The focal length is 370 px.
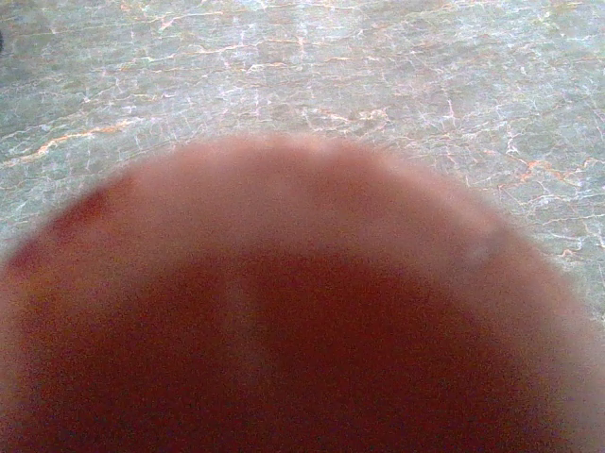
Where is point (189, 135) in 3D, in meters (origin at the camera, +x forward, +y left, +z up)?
(0.347, 0.110, 0.083)

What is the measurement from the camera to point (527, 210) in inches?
11.42

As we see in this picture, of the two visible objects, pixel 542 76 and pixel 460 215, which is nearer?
pixel 460 215

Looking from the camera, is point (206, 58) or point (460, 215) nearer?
point (460, 215)

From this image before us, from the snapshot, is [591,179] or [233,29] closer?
[591,179]

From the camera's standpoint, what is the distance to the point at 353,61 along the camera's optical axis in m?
0.39

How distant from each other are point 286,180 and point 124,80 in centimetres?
22.2

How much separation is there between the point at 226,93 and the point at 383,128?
0.16 m

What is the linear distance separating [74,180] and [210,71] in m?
0.17

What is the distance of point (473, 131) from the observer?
331mm

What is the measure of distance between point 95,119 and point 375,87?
280mm

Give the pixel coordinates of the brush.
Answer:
(284,311)

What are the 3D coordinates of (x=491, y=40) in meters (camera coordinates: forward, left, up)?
(0.392, -0.198, 0.196)

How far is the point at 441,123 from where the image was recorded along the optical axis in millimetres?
338

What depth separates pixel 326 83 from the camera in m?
0.37

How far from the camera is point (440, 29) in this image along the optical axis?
40.4cm

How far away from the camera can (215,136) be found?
1.130ft

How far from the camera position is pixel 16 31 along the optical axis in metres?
0.44
